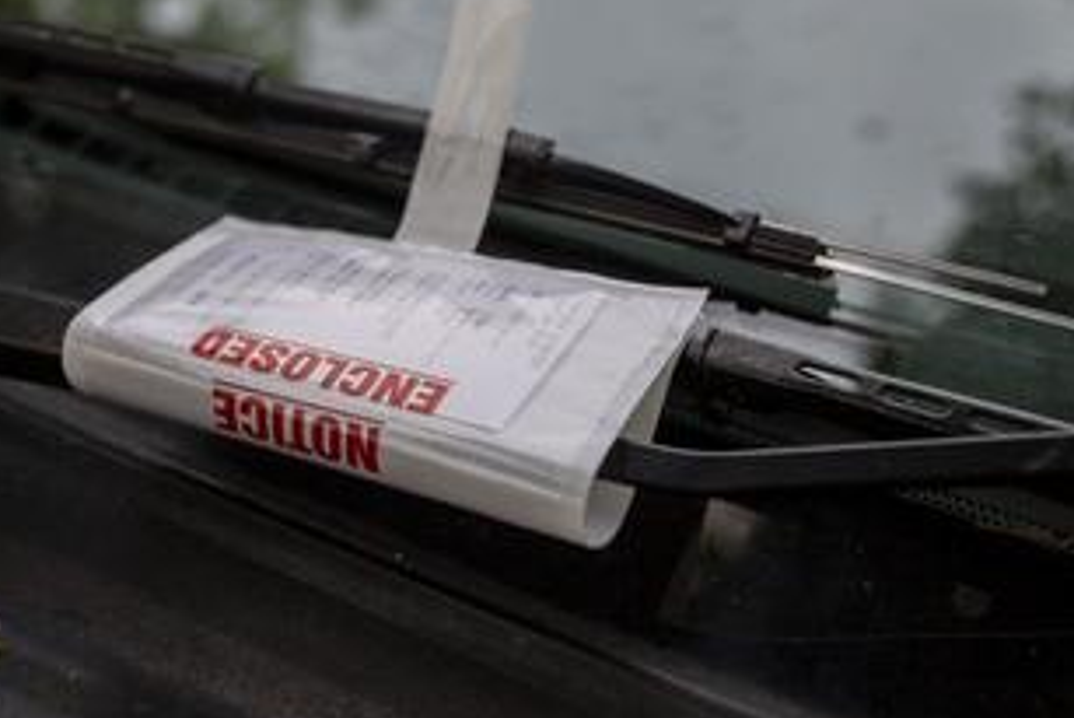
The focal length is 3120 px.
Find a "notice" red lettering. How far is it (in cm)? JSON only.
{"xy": [299, 429], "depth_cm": 56.9}
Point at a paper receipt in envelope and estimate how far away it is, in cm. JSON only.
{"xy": [393, 366], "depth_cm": 57.1}
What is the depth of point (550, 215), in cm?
63.7
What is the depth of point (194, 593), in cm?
58.1
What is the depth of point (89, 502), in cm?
60.2
